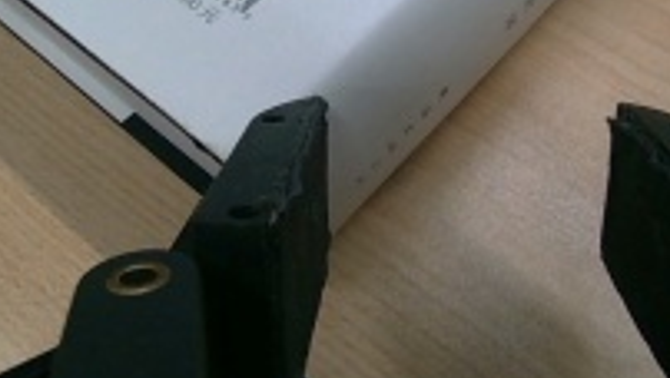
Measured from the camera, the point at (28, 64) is 16.7 cm away.
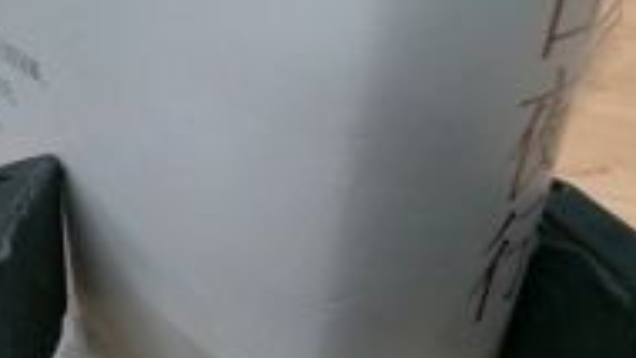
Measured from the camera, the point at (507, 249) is 7.1 cm away.
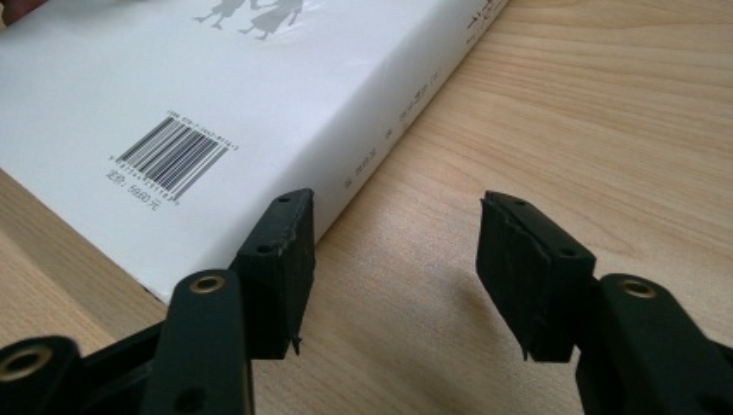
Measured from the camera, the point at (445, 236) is 12.6 cm away.
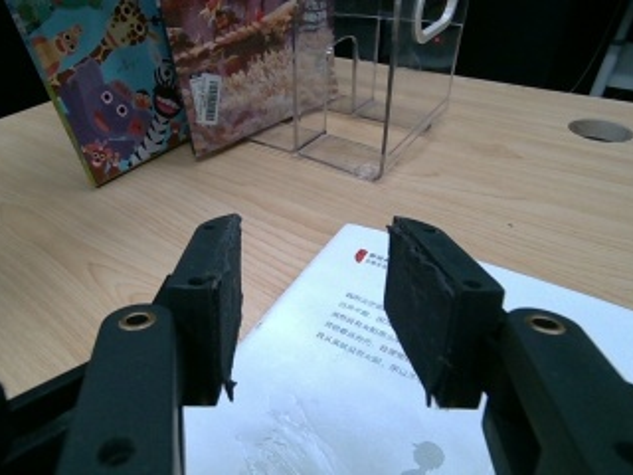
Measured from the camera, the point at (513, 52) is 158.4 cm away.
